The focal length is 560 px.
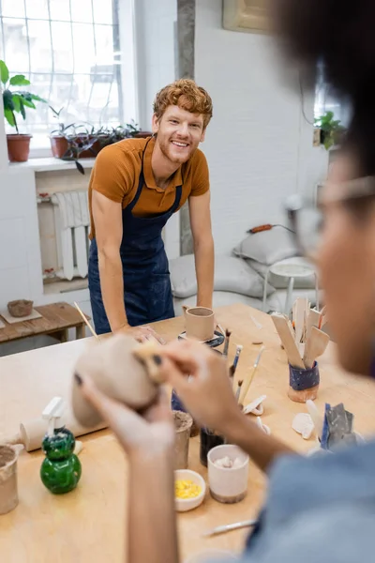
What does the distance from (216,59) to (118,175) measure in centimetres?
226

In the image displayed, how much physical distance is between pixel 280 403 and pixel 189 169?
1.10m

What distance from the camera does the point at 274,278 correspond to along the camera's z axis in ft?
13.4

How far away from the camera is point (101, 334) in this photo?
7.34ft

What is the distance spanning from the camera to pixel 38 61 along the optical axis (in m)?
3.63

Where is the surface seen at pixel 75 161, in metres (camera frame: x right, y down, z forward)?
(-0.72, -0.77, 3.61)

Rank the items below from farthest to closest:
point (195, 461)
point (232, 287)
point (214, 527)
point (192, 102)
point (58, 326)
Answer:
point (232, 287), point (58, 326), point (192, 102), point (195, 461), point (214, 527)

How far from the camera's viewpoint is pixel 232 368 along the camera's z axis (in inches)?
54.4

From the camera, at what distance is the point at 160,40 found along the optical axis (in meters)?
3.86

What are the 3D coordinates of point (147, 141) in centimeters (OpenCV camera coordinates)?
(-16, -56, 226)

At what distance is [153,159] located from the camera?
220cm

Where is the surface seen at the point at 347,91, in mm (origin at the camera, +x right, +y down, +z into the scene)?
(157, -186, 552)

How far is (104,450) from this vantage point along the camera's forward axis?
4.67 feet

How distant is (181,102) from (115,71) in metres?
2.13

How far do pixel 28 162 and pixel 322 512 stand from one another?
3399 millimetres

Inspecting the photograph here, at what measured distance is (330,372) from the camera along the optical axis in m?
1.82

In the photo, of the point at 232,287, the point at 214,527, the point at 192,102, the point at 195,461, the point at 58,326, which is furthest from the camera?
the point at 232,287

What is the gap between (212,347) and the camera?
6.22ft

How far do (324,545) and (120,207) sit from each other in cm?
176

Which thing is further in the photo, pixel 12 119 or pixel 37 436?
pixel 12 119

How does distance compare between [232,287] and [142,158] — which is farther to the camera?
[232,287]

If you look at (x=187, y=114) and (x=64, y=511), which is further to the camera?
(x=187, y=114)

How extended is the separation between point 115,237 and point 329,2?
63.1 inches
